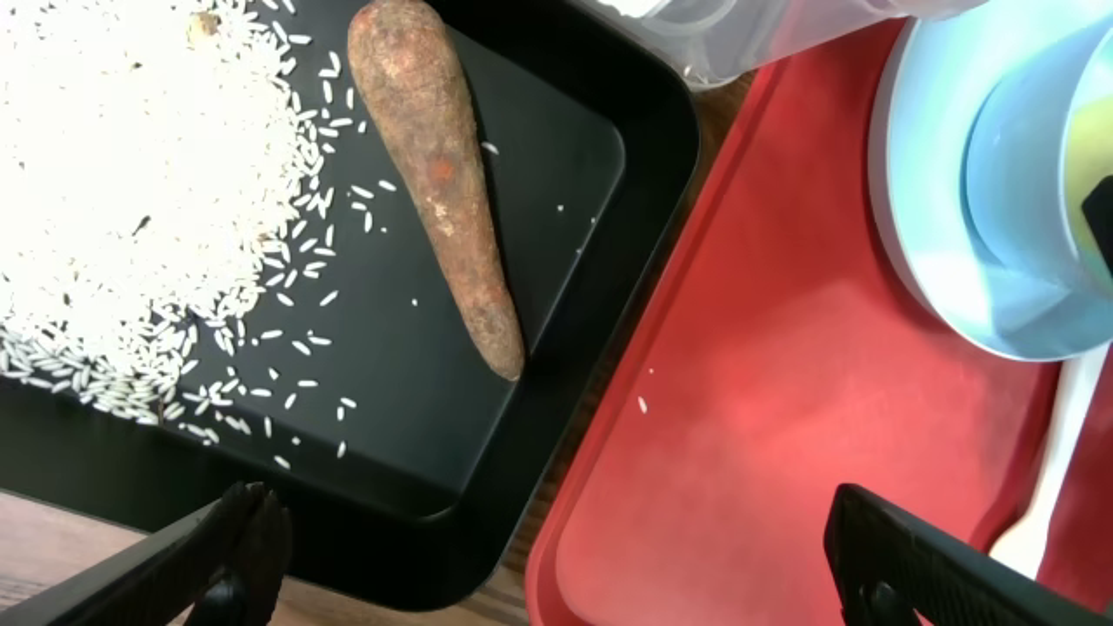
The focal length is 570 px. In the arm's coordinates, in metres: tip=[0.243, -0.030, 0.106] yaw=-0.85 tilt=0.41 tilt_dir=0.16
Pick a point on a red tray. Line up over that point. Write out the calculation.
Red tray: pixel (797, 388)
Spot straight below the gripper: (482, 371)
Gap right in the image ≈ 0.135 m
Gap up in the image ≈ -0.013 m
Image right, in the arm's axes = (cos(yaw), sin(yaw)) = (cos(-0.85), sin(-0.85)) = (0.660, -0.751)
Image up, in the arm's axes = (-sin(yaw), cos(yaw)) = (0.751, 0.660)
Move = gap right × image right + gap up × image up = 0.135 × (0.660, -0.751) + (-0.013) × (0.751, 0.660) = (0.079, -0.110) m
New position = tip + move = (0.243, -0.030) + (0.079, -0.110) = (0.322, -0.140) m
Length of the move = √(0.079² + (-0.110)²) = 0.135 m
Lined up to begin with (within 0.02 m)? 0.135 ≥ 0.02, so no
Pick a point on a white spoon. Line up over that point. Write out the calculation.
White spoon: pixel (1018, 548)
Spot straight below the gripper: (482, 371)
Gap right in the image ≈ 0.260 m
Gap up in the image ≈ -0.097 m
Image right, in the arm's axes = (cos(yaw), sin(yaw)) = (cos(-0.85), sin(-0.85)) = (0.660, -0.751)
Image up, in the arm's axes = (-sin(yaw), cos(yaw)) = (0.751, 0.660)
Move = gap right × image right + gap up × image up = 0.260 × (0.660, -0.751) + (-0.097) × (0.751, 0.660) = (0.099, -0.259) m
New position = tip + move = (0.243, -0.030) + (0.099, -0.259) = (0.342, -0.289) m
Length of the move = √(0.099² + (-0.259)²) = 0.277 m
Lined up to begin with (within 0.02 m)? 0.277 ≥ 0.02, so no
